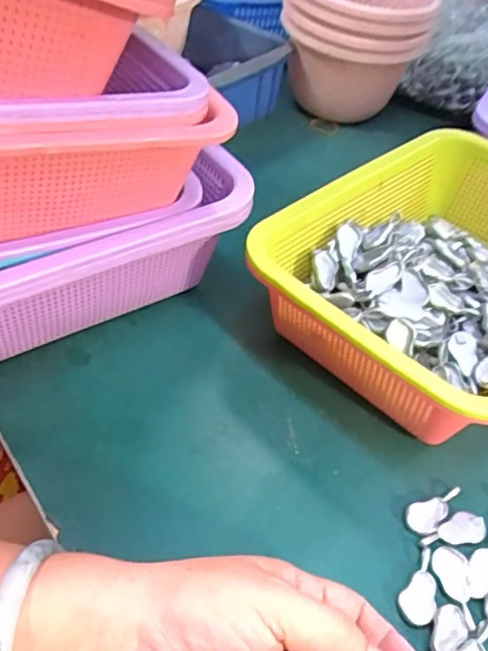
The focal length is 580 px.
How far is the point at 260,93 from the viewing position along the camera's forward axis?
24.95 inches

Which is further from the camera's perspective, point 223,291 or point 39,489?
point 223,291

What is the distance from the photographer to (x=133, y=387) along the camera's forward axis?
378 millimetres

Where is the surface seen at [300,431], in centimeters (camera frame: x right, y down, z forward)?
(3.6, 6.8, 36.8)

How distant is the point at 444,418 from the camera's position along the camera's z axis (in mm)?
345

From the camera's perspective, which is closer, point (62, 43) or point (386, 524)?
point (62, 43)

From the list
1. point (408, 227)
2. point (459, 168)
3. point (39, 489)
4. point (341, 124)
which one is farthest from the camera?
point (341, 124)

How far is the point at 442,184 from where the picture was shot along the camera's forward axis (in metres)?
0.51

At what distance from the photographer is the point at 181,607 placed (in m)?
0.21

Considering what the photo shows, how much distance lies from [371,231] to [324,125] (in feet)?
0.92

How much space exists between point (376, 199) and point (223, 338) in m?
0.17

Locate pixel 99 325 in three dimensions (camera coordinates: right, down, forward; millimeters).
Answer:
(-103, 0, 411)

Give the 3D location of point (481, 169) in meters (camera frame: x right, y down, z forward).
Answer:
(0.200, -0.131, 0.507)

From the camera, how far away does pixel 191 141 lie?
32.5 centimetres

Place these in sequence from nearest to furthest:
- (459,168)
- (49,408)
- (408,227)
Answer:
(49,408), (408,227), (459,168)

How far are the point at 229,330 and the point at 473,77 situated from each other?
0.45 meters

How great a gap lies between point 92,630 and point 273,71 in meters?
0.57

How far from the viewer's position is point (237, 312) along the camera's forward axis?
17.39 inches

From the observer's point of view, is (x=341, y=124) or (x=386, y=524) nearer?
(x=386, y=524)

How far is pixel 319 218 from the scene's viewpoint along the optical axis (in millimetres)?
419

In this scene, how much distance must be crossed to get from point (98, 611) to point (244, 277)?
0.30 meters

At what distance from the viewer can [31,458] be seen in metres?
0.33

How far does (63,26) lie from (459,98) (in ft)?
1.75
